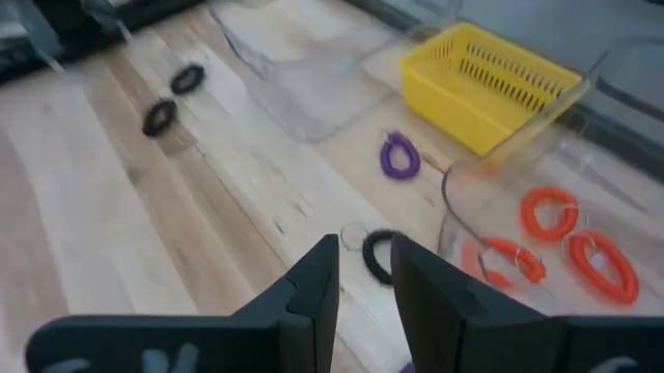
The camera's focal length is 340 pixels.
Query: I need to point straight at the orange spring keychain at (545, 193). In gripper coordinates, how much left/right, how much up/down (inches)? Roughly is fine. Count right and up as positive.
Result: 7, -2
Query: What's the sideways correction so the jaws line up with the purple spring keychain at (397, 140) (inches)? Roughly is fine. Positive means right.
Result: 2
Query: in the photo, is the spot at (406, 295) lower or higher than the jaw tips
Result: lower
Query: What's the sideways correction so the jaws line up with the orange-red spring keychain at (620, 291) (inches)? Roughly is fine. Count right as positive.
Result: 8
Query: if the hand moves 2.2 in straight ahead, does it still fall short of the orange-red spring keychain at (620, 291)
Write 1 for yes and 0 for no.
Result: 1
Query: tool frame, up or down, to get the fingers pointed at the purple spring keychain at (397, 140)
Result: down
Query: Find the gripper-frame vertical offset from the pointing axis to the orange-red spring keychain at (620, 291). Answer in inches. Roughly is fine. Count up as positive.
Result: -4
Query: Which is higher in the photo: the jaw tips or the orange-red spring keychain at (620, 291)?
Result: the jaw tips
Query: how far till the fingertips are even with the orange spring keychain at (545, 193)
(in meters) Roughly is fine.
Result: 0.19
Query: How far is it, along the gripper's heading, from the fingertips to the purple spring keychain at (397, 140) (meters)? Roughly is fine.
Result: 0.26
